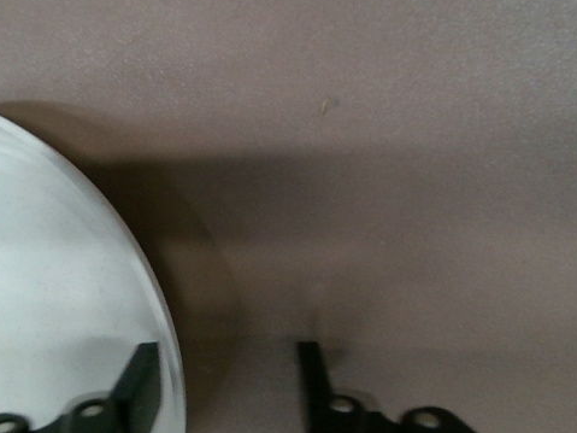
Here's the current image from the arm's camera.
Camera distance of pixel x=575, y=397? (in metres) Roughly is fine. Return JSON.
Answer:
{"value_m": 0.14}
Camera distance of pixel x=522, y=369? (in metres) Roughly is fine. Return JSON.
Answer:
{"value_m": 0.15}
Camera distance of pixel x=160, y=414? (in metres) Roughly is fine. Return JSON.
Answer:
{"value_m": 0.16}
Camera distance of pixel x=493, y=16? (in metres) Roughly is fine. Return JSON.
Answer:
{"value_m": 0.13}
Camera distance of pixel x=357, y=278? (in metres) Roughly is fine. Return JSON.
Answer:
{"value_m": 0.15}
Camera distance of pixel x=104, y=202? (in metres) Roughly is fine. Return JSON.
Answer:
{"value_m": 0.15}
